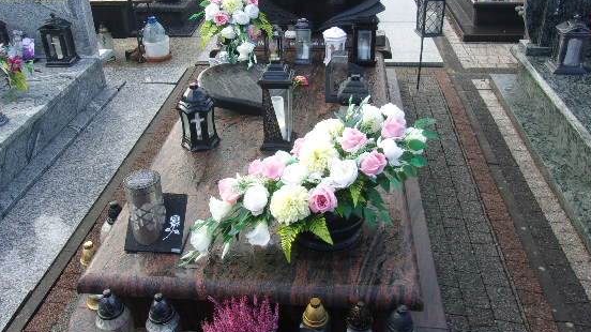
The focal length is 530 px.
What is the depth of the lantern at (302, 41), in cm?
293.3
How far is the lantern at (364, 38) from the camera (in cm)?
293.4
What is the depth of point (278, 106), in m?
2.23
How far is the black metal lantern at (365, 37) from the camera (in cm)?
293.4
